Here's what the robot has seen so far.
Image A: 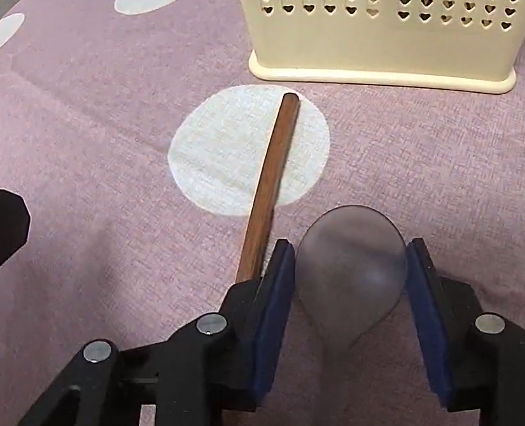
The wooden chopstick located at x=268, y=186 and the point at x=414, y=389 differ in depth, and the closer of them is the point at x=414, y=389.
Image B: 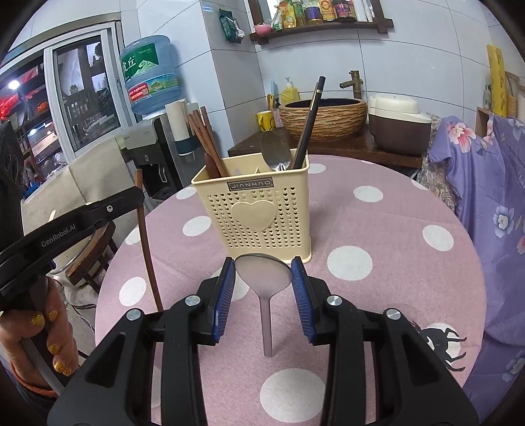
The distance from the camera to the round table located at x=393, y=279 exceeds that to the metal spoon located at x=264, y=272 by 0.111m.
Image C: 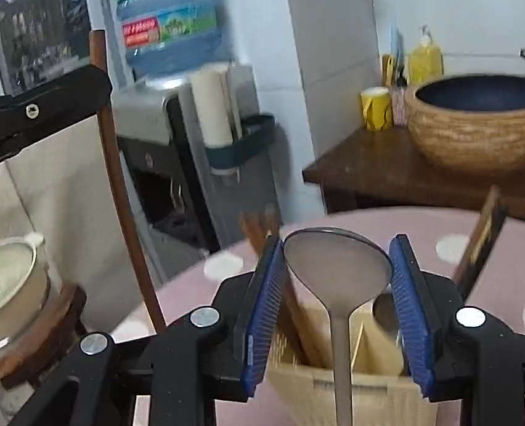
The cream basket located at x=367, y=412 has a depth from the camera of 0.260m.
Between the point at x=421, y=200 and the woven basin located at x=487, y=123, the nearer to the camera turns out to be the woven basin located at x=487, y=123.
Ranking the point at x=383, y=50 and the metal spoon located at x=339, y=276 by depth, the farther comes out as the point at x=383, y=50.
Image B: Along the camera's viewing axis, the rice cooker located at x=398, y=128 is 0.472m out.
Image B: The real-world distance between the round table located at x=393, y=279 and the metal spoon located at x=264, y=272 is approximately 0.223m.
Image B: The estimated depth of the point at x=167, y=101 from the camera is 0.747m.
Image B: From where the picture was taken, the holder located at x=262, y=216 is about 0.249m away.
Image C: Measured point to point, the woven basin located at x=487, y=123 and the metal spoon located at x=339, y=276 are 0.610m apart.
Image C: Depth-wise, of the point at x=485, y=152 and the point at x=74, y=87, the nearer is the point at x=74, y=87.
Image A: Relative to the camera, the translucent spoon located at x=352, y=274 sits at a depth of 0.117m.
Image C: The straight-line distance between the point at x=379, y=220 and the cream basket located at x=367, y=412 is 0.430m.
